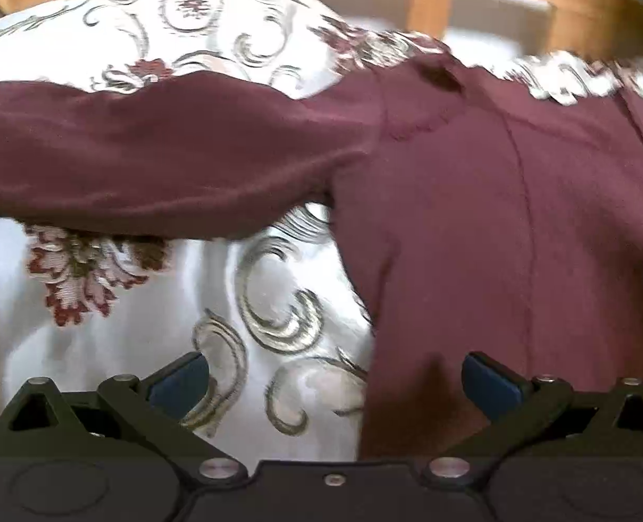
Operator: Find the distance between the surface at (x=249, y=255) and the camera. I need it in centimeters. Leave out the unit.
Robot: 22.1
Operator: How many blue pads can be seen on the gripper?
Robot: Two
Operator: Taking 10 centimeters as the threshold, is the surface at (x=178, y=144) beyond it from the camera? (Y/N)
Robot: Y
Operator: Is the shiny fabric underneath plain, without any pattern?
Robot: No, it is decorated with swirls and flowers.
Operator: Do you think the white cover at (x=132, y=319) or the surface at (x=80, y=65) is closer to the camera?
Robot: white cover at (x=132, y=319)
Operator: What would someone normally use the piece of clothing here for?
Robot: It is normally worn on the upper body to keep warm.
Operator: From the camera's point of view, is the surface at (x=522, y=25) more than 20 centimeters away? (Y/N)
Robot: Y
